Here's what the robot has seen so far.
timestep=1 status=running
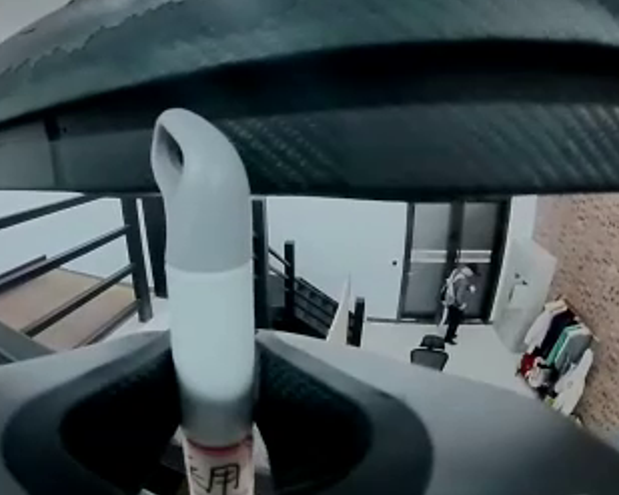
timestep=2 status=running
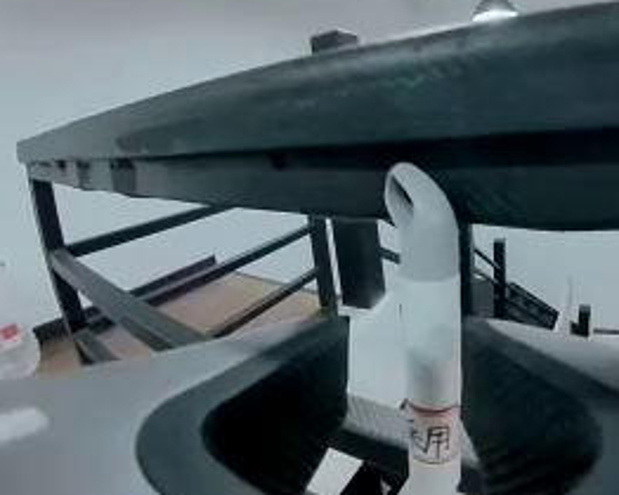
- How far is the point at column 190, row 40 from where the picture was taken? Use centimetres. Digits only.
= 210
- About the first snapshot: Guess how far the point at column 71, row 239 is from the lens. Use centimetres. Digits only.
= 203
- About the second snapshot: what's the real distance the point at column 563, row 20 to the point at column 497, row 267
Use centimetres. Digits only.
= 428
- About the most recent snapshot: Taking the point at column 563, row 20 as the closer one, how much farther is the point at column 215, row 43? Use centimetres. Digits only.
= 217
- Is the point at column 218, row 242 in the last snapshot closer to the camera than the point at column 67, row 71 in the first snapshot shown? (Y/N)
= N
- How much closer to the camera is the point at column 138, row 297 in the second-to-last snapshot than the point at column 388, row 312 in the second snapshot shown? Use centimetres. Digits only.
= 44
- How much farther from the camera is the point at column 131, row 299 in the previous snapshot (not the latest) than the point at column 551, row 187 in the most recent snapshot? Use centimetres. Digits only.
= 130
